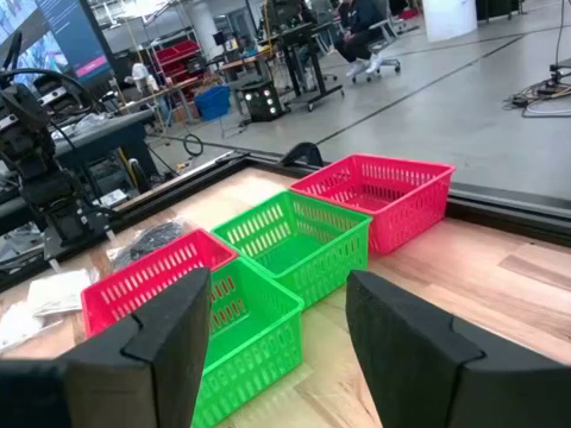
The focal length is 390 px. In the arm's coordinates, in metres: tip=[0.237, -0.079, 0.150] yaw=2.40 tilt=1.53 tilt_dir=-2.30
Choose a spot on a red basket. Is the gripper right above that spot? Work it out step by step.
Red basket: at (390, 188)
Spot straight below the gripper: below the image
Gap right in the image ≈ 0.129 m
Gap up in the image ≈ 0.350 m
Image right, in the arm's axes = (cos(yaw), sin(yaw)) = (cos(2.40), sin(2.40)) = (-0.737, 0.675)
Image up, in the arm's axes = (-sin(yaw), cos(yaw)) = (-0.675, -0.737)
Move = gap right × image right + gap up × image up = 0.129 × (-0.737, 0.675) + 0.350 × (-0.675, -0.737) = (-0.331, -0.171) m
Goal = tip + move = (0.237, -0.079) + (-0.331, -0.171) = (-0.094, -0.250) m
Distance to move = √((-0.331)² + (-0.171)²) = 0.373 m
Lined up (within 0.02 m)? 0.373 ≥ 0.02, so no
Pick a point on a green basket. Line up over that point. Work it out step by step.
Green basket: at (301, 235)
Spot straight below the gripper: below the image
Gap right in the image ≈ 0.009 m
Gap up in the image ≈ 0.335 m
Image right, in the arm's axes = (cos(yaw), sin(yaw)) = (cos(2.40), sin(2.40)) = (-0.737, 0.675)
Image up, in the arm's axes = (-sin(yaw), cos(yaw)) = (-0.675, -0.737)
Move = gap right × image right + gap up × image up = 0.009 × (-0.737, 0.675) + 0.335 × (-0.675, -0.737) = (-0.233, -0.241) m
Goal = tip + move = (0.237, -0.079) + (-0.233, -0.241) = (0.004, -0.320) m
Distance to move = √((-0.233)² + (-0.241)²) = 0.335 m
Lined up already (within 0.02 m)? 0.335 ≥ 0.02, so no
